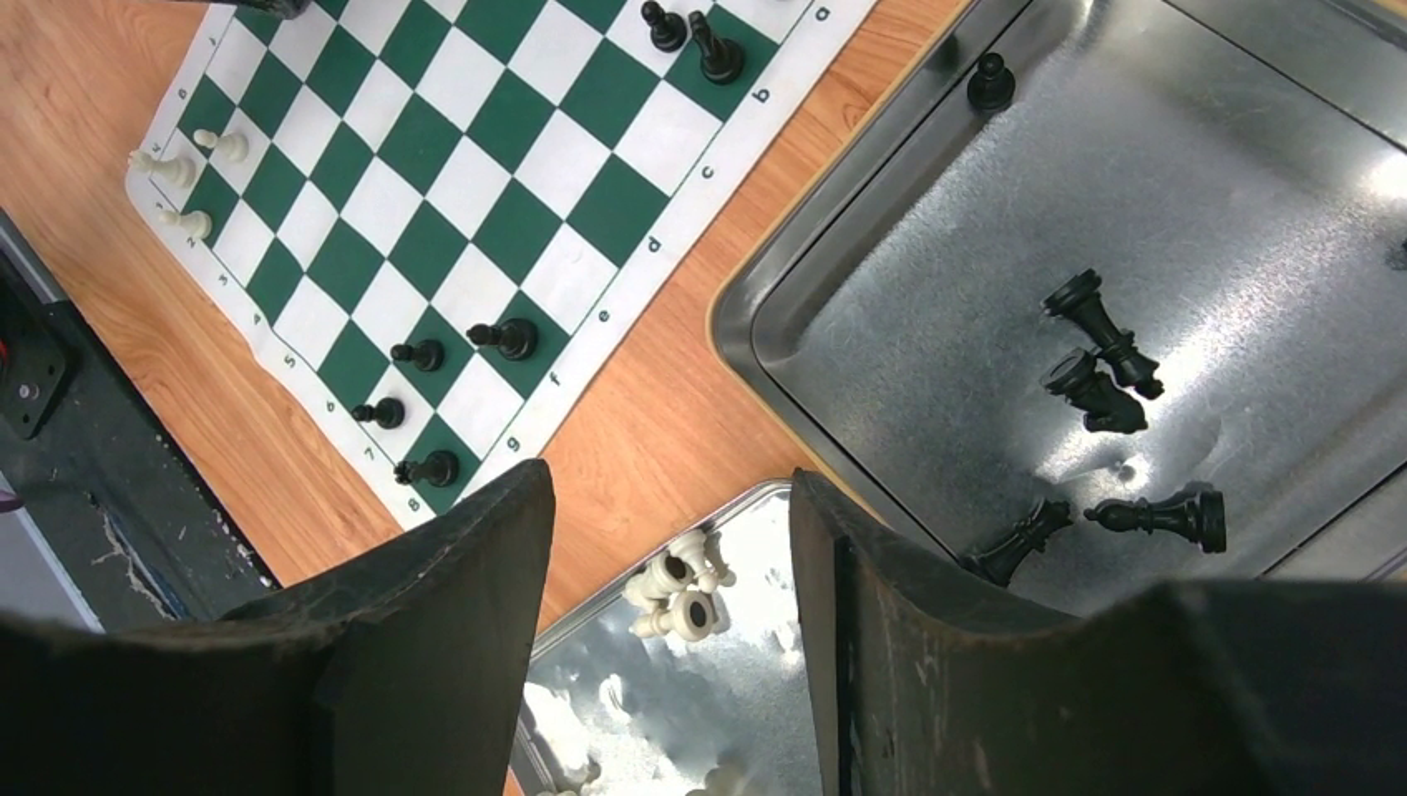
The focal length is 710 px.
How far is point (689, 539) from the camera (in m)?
0.281
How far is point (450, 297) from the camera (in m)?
0.341
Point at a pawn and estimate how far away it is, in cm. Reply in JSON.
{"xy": [422, 355], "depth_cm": 33.6}
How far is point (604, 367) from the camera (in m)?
0.312
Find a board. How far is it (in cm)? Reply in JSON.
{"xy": [495, 166], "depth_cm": 33.3}
